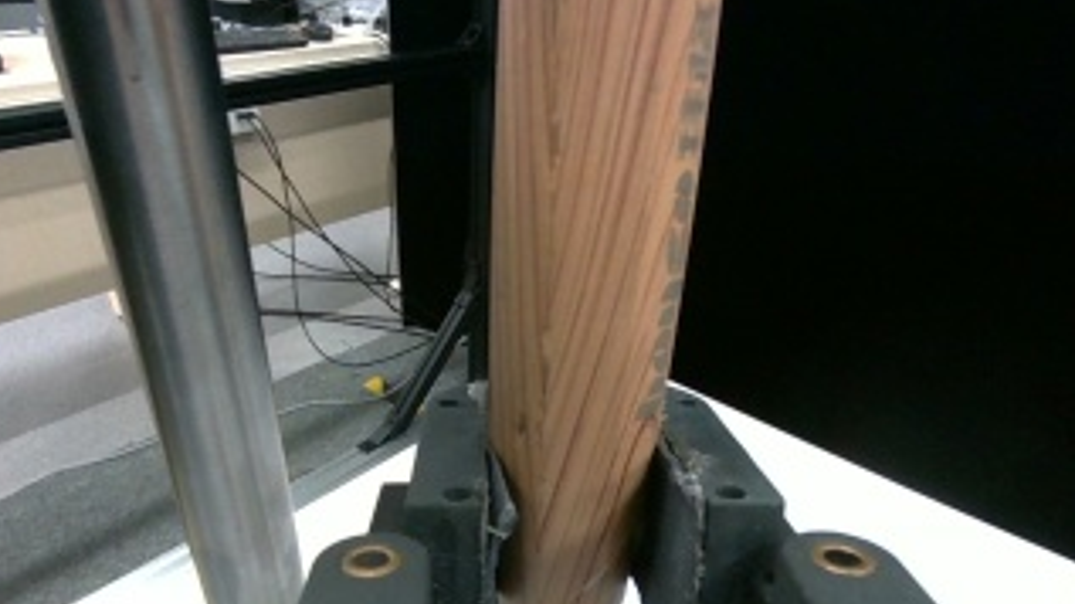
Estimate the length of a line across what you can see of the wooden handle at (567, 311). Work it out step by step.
True size ≈ 2.1 cm
Edge pixels: (491, 309), (678, 315)
Size in the image = √((678 - 491)² + (315 - 309)²) = 187 px
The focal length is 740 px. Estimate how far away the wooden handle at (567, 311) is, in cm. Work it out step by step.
Depth = focal length · true size / size in the image = 740 · 2.1 / 187 = 8.3 cm
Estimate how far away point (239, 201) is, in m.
0.10
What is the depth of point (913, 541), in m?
0.52
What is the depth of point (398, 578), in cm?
6.9
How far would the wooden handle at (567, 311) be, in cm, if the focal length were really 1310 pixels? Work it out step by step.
Depth = focal length · true size / size in the image = 1310 · 2.1 / 187 = 14.7 cm
